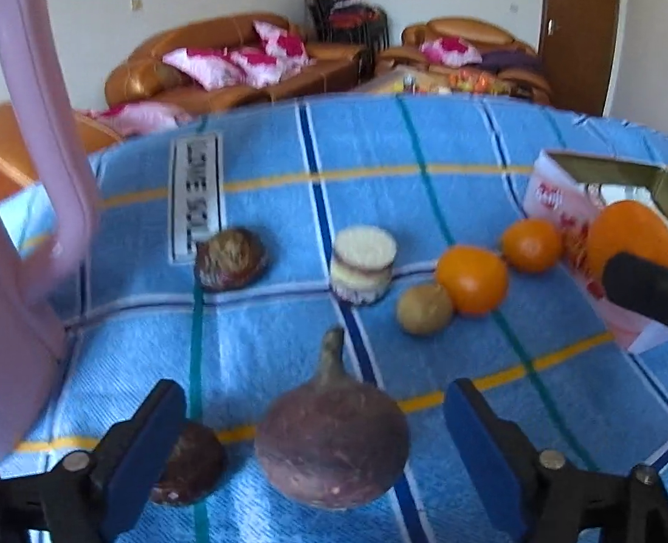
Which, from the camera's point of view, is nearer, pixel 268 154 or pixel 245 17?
pixel 268 154

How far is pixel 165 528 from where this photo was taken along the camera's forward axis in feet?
0.337

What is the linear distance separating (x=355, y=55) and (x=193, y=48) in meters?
1.484

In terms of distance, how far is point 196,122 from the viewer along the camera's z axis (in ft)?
0.825

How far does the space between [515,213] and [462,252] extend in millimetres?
108

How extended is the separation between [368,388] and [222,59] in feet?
7.489

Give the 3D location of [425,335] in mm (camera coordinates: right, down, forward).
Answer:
(44, 30, 172)

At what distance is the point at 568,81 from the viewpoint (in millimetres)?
3122

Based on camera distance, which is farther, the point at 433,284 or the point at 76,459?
the point at 433,284

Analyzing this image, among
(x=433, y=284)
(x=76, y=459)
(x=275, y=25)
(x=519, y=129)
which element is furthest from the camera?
(x=275, y=25)

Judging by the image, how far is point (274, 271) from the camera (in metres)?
0.208

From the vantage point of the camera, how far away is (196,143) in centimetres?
23.5

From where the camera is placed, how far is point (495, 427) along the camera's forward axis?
80 mm

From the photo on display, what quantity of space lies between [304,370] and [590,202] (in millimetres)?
191

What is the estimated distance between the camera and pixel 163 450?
8.6 centimetres

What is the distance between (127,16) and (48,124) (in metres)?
2.532

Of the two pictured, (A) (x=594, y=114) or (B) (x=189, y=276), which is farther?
(A) (x=594, y=114)

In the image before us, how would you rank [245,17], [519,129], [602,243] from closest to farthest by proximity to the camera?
[602,243], [519,129], [245,17]

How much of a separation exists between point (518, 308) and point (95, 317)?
0.237 meters

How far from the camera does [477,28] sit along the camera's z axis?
2.914m

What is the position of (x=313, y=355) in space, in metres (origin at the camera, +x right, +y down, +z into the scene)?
(-0.009, 0.038, 0.165)

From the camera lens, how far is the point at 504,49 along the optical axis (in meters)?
2.770

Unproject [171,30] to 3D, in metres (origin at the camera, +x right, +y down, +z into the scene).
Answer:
(-1.053, -1.624, 1.923)
